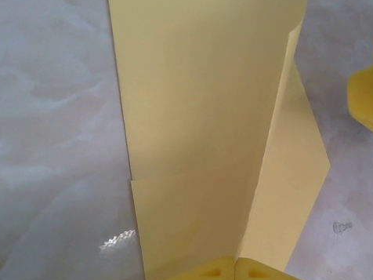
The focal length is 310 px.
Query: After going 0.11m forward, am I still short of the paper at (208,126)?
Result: no
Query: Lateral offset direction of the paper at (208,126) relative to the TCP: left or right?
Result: left
